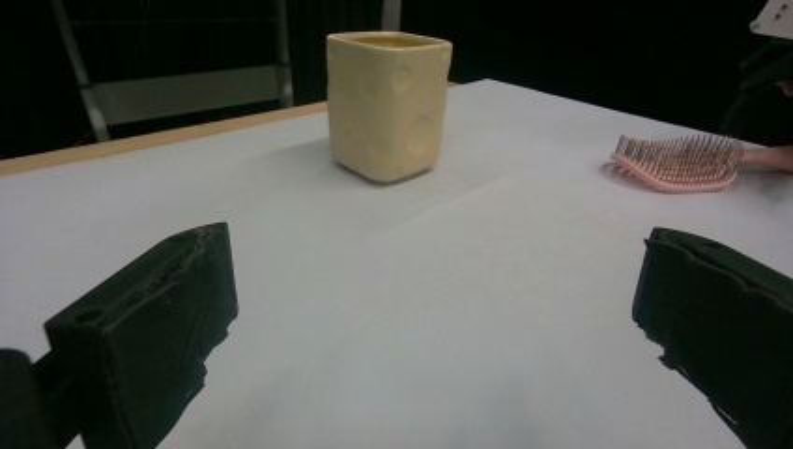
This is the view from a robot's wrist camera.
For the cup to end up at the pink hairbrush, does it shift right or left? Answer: Right
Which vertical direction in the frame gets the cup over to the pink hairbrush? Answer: Down
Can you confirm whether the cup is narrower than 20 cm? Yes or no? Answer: Yes
